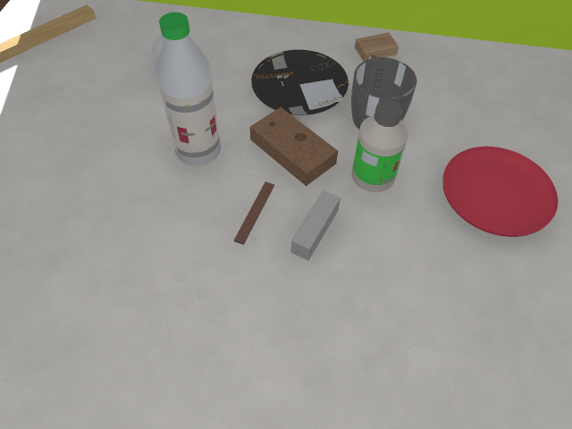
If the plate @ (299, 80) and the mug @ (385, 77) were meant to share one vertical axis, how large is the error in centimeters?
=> 12.9
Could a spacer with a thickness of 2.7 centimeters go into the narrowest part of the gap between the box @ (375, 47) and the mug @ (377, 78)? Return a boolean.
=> true
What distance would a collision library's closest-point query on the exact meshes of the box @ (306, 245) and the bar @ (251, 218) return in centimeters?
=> 5.6
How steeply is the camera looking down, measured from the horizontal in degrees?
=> 55
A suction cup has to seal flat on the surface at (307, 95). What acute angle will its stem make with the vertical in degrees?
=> 0
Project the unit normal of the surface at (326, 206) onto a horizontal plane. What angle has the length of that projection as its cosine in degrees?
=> 90
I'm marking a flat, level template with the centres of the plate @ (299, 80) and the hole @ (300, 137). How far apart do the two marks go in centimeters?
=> 13.1
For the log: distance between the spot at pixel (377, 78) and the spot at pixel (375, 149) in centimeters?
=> 17.3
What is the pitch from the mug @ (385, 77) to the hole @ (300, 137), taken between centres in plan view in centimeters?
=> 12.6
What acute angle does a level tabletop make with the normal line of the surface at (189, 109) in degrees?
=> 0
